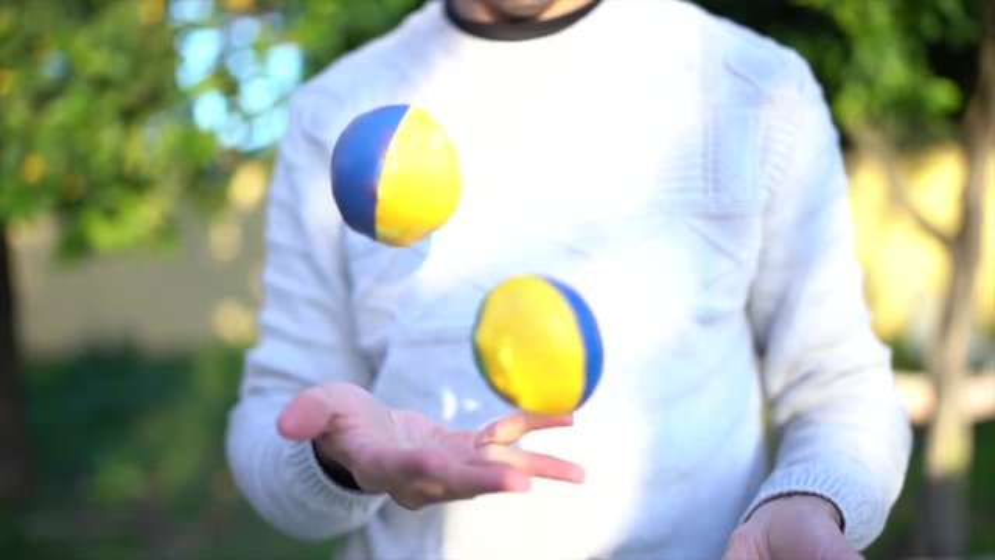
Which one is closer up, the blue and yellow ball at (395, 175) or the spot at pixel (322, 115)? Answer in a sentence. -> For the blue and yellow ball at (395, 175) versus the spot at pixel (322, 115), closer to the camera is the blue and yellow ball at (395, 175).
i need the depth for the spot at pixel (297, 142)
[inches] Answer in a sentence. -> The spot at pixel (297, 142) has a depth from the camera of 49.4 inches.
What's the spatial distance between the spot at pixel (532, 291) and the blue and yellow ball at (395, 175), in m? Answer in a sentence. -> As the crow flies, the spot at pixel (532, 291) to the blue and yellow ball at (395, 175) is 0.088 meters.
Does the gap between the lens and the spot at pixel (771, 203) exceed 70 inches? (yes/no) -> No
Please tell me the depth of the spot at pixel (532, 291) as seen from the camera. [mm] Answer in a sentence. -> The distance from the camera to the spot at pixel (532, 291) is 1034 millimeters.
